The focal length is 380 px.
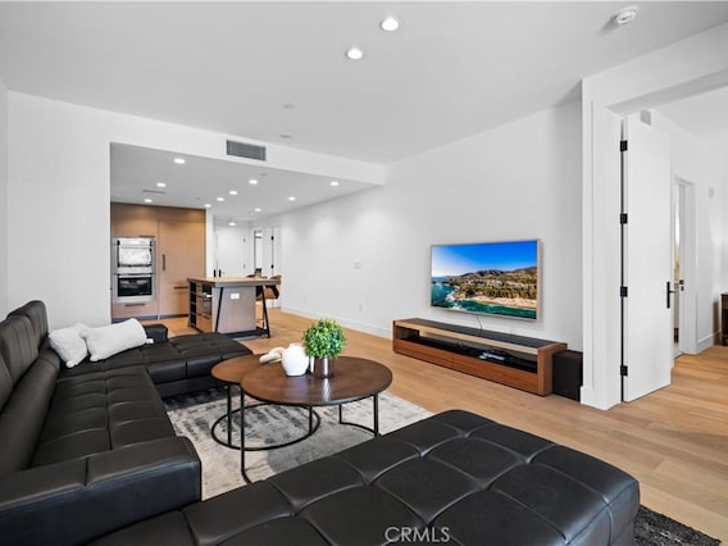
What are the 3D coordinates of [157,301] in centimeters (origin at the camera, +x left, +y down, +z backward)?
(444, 62, -813)

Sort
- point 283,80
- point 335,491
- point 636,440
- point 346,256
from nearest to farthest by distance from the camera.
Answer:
point 335,491 < point 636,440 < point 283,80 < point 346,256

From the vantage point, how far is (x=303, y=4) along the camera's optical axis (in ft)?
7.53

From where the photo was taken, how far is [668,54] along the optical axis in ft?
9.14

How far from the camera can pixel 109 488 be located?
1.12 metres

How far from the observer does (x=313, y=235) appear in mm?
8165

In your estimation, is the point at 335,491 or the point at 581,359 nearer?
the point at 335,491

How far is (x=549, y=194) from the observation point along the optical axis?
3.96 metres

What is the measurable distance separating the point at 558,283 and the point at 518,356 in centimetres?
88

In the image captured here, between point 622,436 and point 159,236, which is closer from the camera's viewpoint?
point 622,436

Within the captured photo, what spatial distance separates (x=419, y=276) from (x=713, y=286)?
4.15 m

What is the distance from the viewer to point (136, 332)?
3408 mm

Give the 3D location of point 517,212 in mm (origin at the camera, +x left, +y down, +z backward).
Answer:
(-1718, -683, -4273)

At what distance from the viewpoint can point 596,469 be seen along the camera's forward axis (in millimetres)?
1420

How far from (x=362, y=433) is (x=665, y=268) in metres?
3.29

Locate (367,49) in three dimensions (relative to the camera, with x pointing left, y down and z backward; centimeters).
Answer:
(-2, -163, -278)

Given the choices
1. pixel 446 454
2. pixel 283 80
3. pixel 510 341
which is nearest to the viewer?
pixel 446 454

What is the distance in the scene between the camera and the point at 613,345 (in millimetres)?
3253

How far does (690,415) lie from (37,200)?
5.94 m

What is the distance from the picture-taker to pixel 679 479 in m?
2.16

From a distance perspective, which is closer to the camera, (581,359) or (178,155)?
(581,359)

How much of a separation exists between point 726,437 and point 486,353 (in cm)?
196

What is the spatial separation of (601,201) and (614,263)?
531mm
